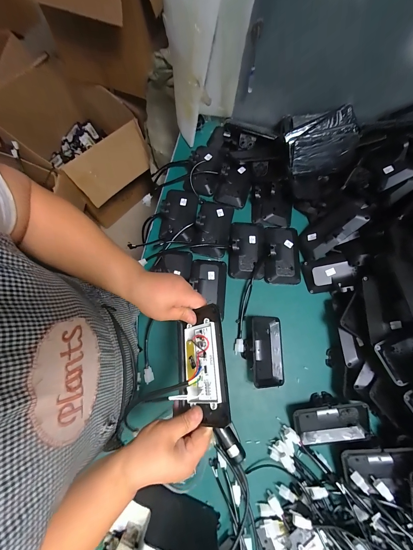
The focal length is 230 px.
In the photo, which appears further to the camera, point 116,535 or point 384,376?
point 384,376

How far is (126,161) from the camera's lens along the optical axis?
1.088 m

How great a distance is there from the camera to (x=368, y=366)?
50.0cm

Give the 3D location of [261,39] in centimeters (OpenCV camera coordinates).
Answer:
(12.2, -52.4, 50.2)

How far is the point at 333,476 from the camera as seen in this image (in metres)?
0.460

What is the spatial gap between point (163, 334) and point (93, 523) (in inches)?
14.05

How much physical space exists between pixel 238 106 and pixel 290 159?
0.230 meters

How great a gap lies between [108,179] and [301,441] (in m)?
1.255

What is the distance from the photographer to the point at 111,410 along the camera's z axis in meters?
0.320

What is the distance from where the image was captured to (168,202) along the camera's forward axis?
0.610 meters

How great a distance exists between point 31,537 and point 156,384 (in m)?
0.370

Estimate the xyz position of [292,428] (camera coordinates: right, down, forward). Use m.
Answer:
(0.189, 0.337, 0.495)

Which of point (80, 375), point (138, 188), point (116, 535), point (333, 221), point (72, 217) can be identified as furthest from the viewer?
point (138, 188)

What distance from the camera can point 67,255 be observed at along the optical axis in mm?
332

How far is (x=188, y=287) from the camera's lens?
0.358 m

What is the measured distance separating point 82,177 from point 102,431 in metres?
1.133

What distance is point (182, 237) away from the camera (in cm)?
60.6

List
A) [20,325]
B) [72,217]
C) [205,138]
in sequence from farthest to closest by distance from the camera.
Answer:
1. [205,138]
2. [72,217]
3. [20,325]

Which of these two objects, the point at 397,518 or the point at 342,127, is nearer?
the point at 397,518

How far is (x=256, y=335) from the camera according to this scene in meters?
0.546

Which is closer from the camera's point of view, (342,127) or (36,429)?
(36,429)

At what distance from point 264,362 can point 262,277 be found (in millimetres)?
209

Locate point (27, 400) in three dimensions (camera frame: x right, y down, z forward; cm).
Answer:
(-15.5, 10.9, 19.5)
